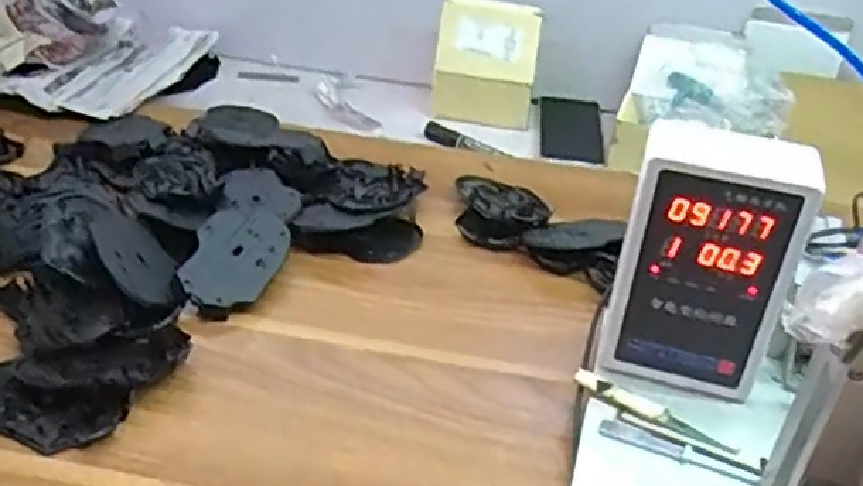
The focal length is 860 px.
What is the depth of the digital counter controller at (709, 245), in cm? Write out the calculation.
Edge pixels: (743, 133), (680, 387)
Physical span ≈ 17.9 cm
Span in pixels = √((743 − 680)² + (387 − 133)²) = 262 px
Distance from the camera = focal length × physical span / span in pixels = 860 × 17.9 / 262 = 58.8 cm
